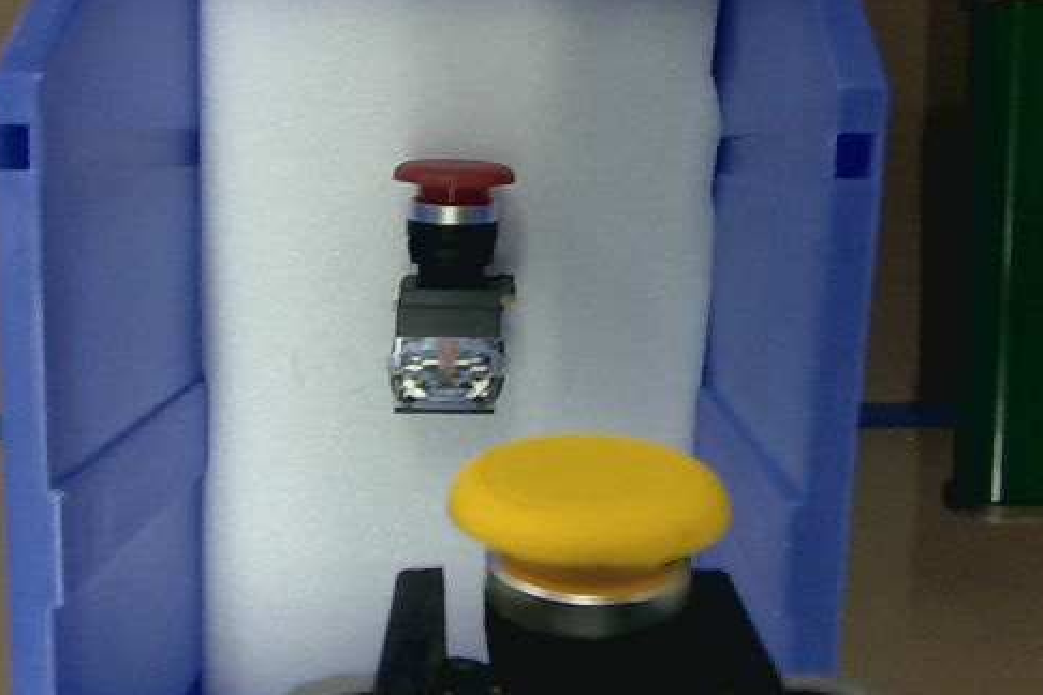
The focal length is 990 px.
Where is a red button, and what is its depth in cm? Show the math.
Position in the image: (447, 181)
Opposite edges: (404, 182), (513, 182)
Size in the image = 513 - 404 = 109 px
Real size ~ 3.6 cm
Distance from the camera = focal length * real size / size in the image = 990 * 3.6 / 109 = 32.7 cm
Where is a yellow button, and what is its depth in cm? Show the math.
Position in the image: (559, 500)
Opposite edges: (449, 501), (728, 501)
Size in the image = 728 - 449 = 279 px
Real size ~ 4.4 cm
Distance from the camera = focal length * real size / size in the image = 990 * 4.4 / 279 = 15.6 cm
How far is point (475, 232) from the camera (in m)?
0.315
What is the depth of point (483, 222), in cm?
31.6
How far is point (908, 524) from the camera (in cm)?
37.0
